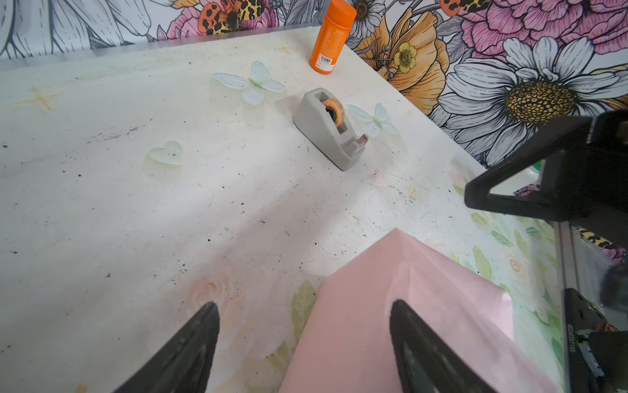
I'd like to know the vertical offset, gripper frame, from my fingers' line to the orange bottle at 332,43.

13.1 cm up

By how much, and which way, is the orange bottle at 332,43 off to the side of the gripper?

5.6 cm to the right

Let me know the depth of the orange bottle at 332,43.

about 41.4 cm

